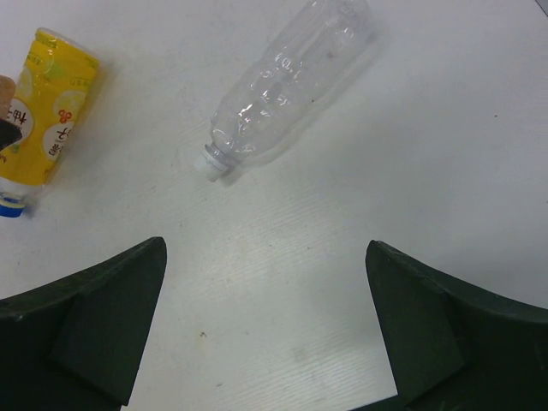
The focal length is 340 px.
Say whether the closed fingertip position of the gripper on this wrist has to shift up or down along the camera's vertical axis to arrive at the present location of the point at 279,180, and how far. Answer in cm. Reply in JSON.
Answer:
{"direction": "up", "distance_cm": 4.3}

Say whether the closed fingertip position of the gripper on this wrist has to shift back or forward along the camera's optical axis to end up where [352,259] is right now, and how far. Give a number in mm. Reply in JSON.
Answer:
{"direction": "forward", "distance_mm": 158}

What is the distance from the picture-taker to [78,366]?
0.265 feet

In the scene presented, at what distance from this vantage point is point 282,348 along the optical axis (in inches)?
12.26

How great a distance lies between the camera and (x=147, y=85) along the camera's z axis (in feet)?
1.305

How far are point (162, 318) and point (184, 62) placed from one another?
0.942 ft

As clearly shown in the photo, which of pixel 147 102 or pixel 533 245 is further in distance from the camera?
pixel 147 102

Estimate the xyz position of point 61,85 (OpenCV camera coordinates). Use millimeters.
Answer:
(-233, -132, 368)

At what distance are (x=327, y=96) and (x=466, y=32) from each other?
13.9cm

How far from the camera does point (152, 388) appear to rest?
0.339 m

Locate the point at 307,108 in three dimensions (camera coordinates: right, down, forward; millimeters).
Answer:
(36, -97, 341)

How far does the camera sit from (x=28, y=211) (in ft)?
1.365

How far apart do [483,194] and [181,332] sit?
31.0cm

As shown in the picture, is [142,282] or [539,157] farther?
[539,157]

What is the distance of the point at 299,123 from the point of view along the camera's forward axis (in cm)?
34.1

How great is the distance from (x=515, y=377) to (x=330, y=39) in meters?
0.338

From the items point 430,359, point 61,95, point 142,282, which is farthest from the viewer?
point 61,95

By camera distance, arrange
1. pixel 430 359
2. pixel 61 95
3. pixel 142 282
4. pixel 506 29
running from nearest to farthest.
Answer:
pixel 430 359 → pixel 142 282 → pixel 506 29 → pixel 61 95

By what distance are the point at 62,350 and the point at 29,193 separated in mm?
434

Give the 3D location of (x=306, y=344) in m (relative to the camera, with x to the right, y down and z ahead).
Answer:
(0.031, 0.128, 0.306)

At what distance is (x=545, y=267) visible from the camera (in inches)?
10.54

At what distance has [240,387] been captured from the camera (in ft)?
1.037

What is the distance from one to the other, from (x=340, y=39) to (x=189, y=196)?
22.6 centimetres

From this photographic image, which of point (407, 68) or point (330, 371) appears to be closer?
point (330, 371)

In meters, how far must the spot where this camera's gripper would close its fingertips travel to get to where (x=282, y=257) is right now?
0.179

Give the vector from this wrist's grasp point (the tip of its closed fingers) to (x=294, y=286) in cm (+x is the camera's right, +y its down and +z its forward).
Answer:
(2.4, 5.8, 16.8)

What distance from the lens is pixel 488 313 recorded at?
2.68 inches
